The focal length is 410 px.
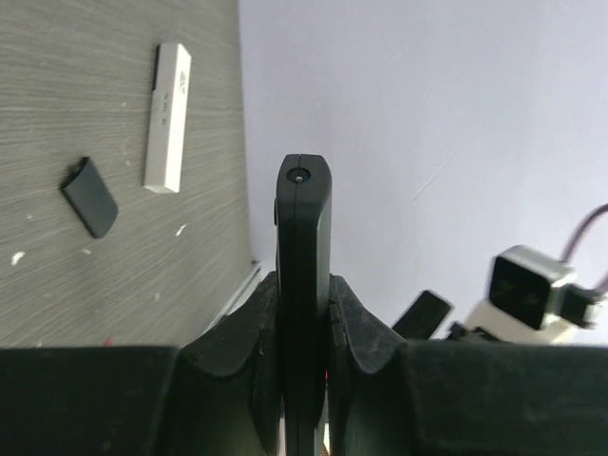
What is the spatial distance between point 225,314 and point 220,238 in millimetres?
120

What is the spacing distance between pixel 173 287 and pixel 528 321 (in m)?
0.361

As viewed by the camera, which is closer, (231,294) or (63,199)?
(63,199)

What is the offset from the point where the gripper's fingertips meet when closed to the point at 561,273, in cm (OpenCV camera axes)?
(15.6, 0.8, 9.4)

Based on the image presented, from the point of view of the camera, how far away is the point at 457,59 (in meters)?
0.683

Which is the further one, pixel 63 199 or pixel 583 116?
pixel 583 116

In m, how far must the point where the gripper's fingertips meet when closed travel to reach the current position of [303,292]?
0.054

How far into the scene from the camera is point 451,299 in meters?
0.791

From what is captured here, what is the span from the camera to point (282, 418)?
0.111 m

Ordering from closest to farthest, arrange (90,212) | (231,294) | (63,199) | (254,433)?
1. (254,433)
2. (63,199)
3. (90,212)
4. (231,294)

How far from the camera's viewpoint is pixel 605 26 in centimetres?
64.2

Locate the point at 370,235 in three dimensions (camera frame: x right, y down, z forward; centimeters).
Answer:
(12.7, 1.3, 77.8)

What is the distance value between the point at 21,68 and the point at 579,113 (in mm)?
775

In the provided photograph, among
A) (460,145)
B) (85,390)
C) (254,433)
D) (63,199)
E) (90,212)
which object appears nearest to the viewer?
(85,390)

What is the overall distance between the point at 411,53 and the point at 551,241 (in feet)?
1.388

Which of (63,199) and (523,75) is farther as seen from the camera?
(523,75)

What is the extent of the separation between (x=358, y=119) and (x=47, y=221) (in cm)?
55.4

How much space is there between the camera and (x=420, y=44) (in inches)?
26.95

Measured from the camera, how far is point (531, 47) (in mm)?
664

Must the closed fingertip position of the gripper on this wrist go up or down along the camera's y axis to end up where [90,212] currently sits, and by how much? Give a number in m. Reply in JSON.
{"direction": "up", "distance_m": 0.031}

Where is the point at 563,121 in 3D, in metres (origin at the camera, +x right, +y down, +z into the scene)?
(0.443, -0.182, 0.686)

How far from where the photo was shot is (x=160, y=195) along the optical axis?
43.7 centimetres

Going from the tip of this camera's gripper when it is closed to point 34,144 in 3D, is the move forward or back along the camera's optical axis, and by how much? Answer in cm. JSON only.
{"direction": "forward", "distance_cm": 12.2}

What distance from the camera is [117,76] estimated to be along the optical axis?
1.179 feet

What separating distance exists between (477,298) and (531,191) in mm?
224

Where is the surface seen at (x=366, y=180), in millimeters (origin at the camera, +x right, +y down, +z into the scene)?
(115, -87, 754)

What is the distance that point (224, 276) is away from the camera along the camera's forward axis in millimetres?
642
